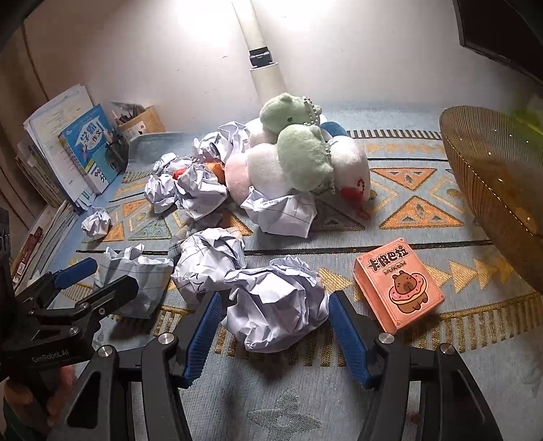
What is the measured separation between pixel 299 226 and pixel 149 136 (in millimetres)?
396

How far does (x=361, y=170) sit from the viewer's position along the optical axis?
0.155 m

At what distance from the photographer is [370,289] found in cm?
12.0

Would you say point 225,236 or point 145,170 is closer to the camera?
point 225,236

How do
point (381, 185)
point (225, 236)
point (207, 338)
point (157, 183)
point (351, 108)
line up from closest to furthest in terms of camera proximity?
1. point (207, 338)
2. point (225, 236)
3. point (381, 185)
4. point (157, 183)
5. point (351, 108)

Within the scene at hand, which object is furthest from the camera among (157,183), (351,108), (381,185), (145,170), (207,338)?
(145,170)

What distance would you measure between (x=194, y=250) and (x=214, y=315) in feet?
0.209

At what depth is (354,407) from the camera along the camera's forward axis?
0.084 m

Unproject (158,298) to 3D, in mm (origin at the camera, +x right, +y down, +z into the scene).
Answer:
(-98, 66, 164)

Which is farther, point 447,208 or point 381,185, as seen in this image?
point 381,185

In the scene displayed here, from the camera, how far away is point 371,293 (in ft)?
0.389

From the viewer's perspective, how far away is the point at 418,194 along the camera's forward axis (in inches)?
7.11

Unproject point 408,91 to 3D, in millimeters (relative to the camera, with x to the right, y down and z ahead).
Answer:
(247, -243, 297)

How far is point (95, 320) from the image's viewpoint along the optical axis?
0.100 meters

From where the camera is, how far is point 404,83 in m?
0.288

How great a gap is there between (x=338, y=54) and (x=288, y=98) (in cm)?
25.6

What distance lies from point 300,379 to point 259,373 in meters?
0.026

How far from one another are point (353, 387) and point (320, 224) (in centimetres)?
13.1

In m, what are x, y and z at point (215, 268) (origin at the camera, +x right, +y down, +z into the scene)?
(-0.038, 0.031, 0.141)

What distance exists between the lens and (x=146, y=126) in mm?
380

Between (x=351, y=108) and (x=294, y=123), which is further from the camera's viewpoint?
(x=351, y=108)

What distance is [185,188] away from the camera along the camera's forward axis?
0.616 feet

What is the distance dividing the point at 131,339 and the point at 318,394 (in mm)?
164
